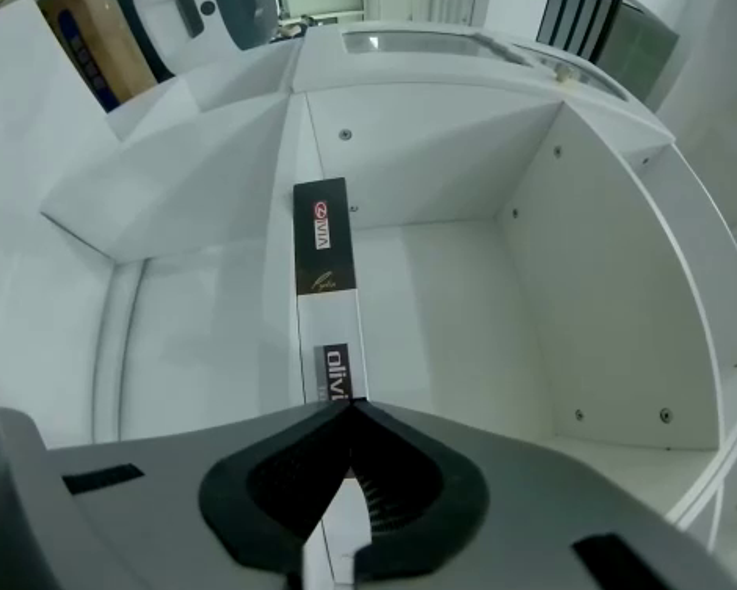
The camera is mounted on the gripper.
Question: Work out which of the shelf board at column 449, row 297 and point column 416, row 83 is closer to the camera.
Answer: Should be point column 416, row 83.

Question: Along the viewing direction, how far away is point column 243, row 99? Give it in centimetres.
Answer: Roughly 34.4 centimetres.

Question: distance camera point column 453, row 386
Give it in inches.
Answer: It's roughly 12.3 inches from the lens.

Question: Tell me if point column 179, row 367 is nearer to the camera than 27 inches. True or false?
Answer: True.

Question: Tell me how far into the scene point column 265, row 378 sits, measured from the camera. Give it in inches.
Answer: Roughly 4.3 inches.

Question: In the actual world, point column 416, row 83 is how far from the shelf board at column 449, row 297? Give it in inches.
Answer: Somewhere around 11.2 inches.

